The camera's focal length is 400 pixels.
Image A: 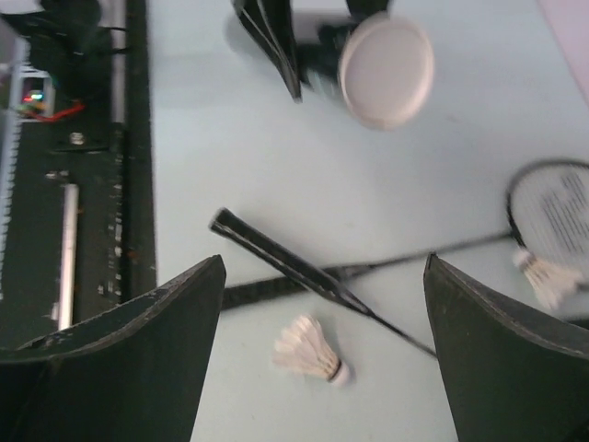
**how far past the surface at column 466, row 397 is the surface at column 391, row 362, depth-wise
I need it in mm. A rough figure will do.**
349

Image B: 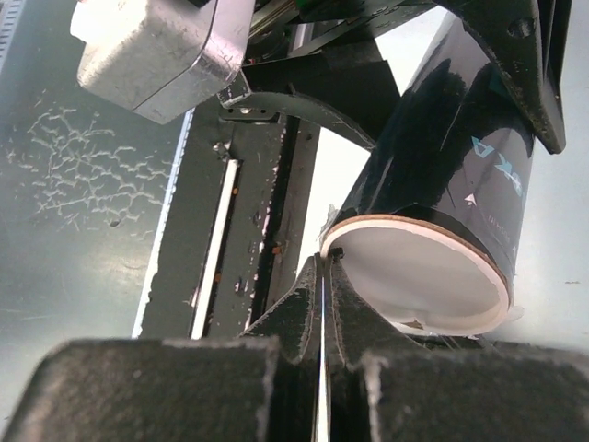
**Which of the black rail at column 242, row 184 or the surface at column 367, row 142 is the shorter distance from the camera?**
surface at column 367, row 142

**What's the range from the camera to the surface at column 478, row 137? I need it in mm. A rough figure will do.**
137

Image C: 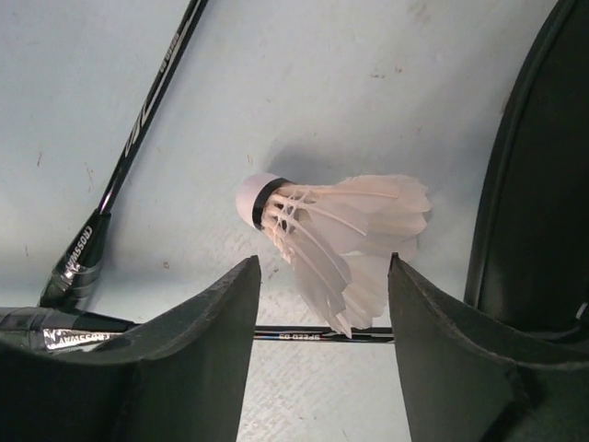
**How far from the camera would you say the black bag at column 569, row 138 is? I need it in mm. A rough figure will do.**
128

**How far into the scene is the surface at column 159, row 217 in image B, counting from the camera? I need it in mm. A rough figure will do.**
450

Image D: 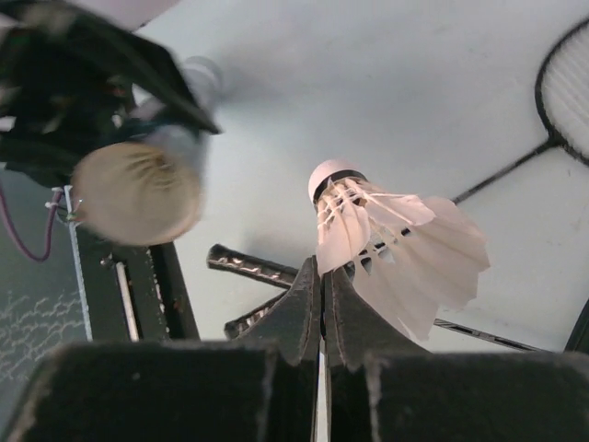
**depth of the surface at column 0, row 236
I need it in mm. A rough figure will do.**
699

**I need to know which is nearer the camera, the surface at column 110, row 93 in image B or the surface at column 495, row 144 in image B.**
surface at column 110, row 93 in image B

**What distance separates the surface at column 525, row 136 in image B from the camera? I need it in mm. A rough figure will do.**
149

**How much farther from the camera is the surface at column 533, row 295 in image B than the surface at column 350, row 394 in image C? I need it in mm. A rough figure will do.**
93

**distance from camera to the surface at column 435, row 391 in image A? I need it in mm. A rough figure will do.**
442

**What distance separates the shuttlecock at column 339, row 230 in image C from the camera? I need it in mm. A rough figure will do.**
148

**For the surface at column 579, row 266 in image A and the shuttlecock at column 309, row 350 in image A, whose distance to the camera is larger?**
surface at column 579, row 266 in image A

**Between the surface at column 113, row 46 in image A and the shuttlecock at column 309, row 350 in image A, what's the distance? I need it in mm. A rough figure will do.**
495

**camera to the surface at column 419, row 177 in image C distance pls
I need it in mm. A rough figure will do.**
172

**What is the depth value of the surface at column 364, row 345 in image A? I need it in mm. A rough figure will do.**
456

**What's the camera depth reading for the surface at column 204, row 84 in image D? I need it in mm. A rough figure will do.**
585

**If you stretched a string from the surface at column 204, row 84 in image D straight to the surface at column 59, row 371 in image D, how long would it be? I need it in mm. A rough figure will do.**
599

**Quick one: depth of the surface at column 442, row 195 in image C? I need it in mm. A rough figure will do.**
170

